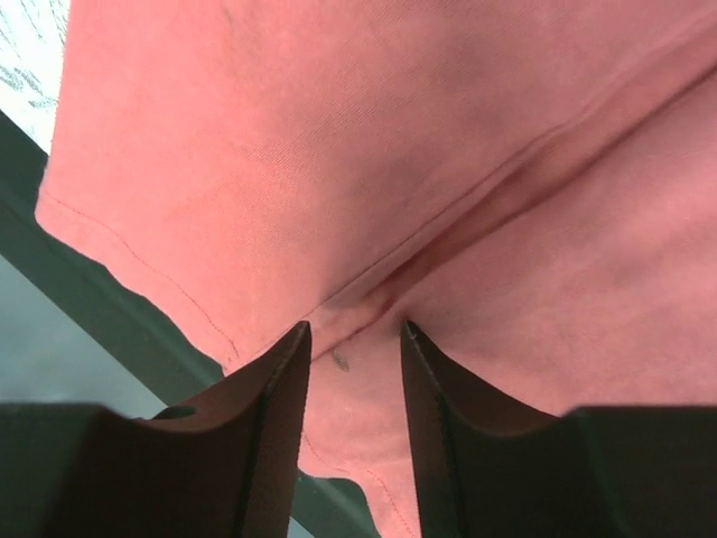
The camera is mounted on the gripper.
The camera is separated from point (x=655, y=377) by 5.1in.
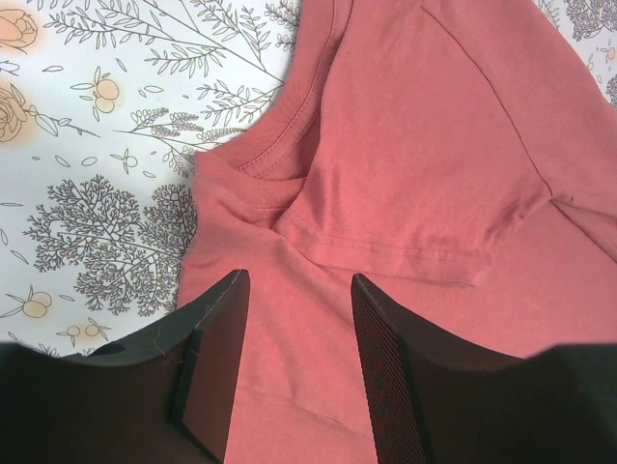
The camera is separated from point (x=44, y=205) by 7.4in.
